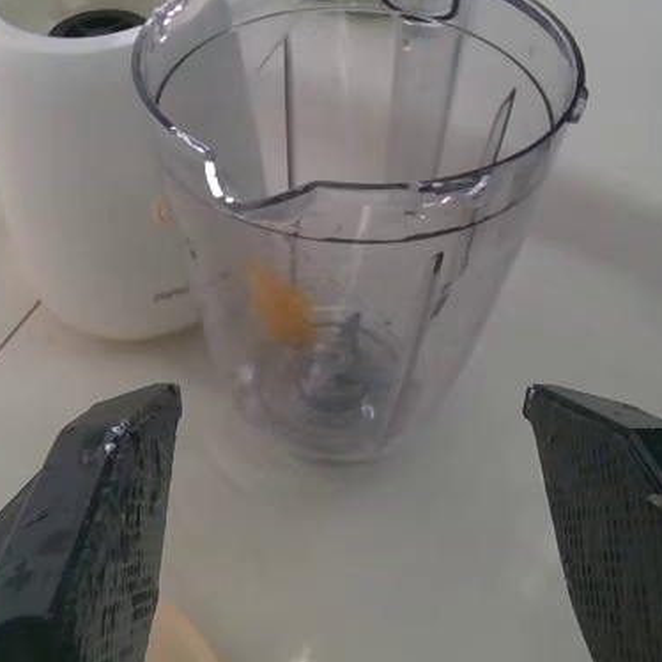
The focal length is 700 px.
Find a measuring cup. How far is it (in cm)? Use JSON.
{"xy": [361, 110], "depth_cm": 27.7}
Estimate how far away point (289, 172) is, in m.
0.307
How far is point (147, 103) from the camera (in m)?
0.185
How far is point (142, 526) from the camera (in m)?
0.081
